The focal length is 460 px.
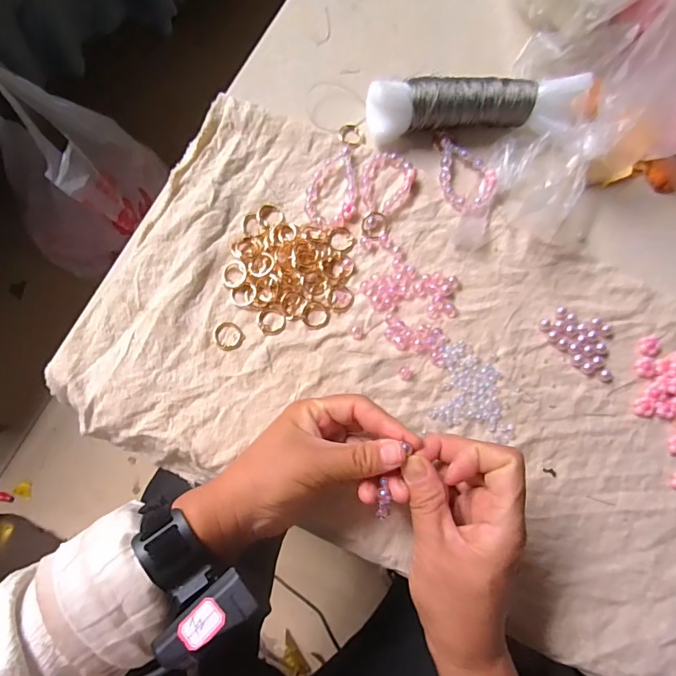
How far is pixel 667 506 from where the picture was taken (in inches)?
14.46

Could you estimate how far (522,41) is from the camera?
0.462 m

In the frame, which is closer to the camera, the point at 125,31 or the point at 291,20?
the point at 291,20

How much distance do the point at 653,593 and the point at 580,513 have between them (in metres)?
0.078

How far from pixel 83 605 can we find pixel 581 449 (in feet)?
1.220

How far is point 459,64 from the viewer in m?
0.450

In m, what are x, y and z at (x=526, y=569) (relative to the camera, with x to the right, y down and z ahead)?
(0.143, 0.180, 0.352)

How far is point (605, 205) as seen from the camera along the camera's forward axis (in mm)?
437

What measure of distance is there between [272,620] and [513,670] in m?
0.637

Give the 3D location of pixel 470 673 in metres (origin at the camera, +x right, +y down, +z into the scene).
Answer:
(0.076, 0.195, 0.258)

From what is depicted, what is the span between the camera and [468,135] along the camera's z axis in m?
0.438

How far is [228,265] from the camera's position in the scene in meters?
0.380

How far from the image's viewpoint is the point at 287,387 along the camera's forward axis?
14.28 inches

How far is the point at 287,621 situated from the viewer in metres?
0.781

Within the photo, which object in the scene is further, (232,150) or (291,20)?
(291,20)

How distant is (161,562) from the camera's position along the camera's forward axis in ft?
0.860

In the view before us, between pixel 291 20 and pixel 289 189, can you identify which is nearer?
pixel 289 189

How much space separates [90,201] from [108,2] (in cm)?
34.4

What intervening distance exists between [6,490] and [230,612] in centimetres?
76.1

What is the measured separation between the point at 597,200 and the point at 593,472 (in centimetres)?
23.7

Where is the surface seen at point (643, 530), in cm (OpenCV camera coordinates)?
(23.3, 15.0, 36.3)

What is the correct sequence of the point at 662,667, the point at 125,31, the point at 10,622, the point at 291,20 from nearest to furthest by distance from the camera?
1. the point at 10,622
2. the point at 662,667
3. the point at 291,20
4. the point at 125,31

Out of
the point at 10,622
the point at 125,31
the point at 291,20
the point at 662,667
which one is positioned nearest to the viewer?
the point at 10,622
